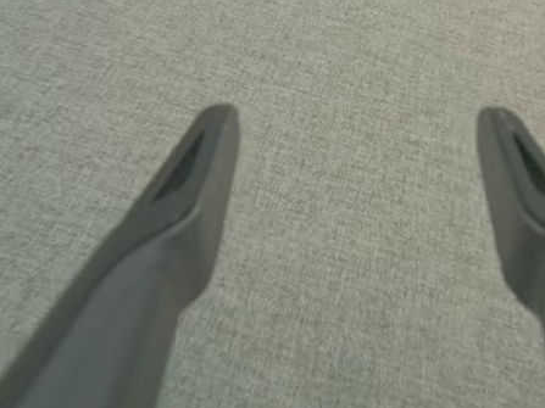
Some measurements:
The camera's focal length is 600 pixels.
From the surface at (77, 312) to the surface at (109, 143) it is 5.0 inches.
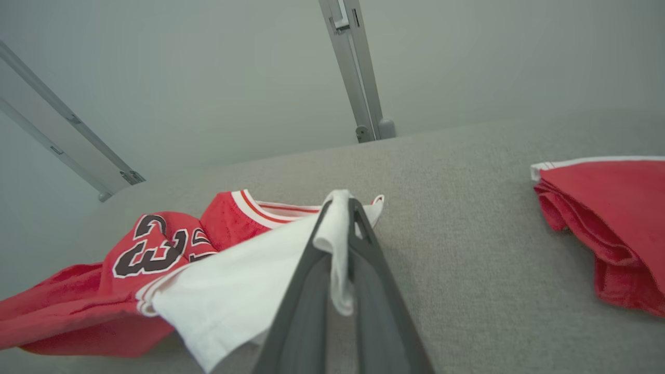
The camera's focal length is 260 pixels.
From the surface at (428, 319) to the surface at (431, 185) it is 5.9 inches.
